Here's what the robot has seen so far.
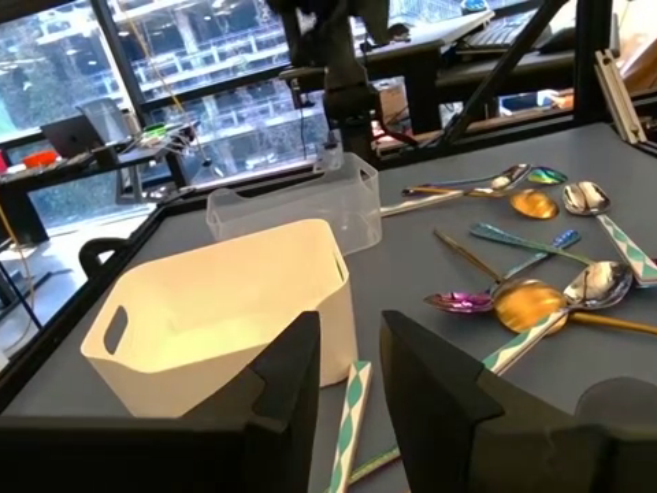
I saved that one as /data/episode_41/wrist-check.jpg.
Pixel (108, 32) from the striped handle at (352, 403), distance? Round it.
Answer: Somewhere around 367 cm.
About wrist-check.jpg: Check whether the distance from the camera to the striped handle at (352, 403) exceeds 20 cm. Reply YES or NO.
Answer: YES
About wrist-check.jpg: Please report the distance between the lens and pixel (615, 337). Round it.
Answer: Around 31 cm.
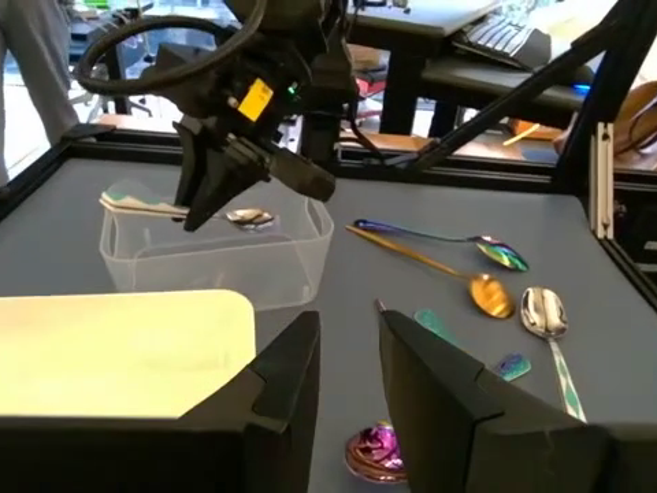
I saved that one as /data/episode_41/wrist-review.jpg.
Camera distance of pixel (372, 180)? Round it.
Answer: About 64 cm from the camera.
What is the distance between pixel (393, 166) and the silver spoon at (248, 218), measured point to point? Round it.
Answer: Best guess: 25 cm.
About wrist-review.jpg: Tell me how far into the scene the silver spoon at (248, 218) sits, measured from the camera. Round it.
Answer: The depth is 49 cm.
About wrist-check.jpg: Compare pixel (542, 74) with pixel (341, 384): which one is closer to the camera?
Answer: Pixel (341, 384) is in front.
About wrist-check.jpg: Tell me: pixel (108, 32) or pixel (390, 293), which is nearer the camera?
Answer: Pixel (390, 293) is closer.
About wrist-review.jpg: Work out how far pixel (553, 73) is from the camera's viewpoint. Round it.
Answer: I'd say 56 cm.
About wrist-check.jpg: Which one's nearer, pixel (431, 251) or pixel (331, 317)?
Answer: Pixel (331, 317) is in front.
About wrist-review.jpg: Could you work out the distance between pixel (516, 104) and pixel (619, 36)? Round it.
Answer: Around 13 cm.
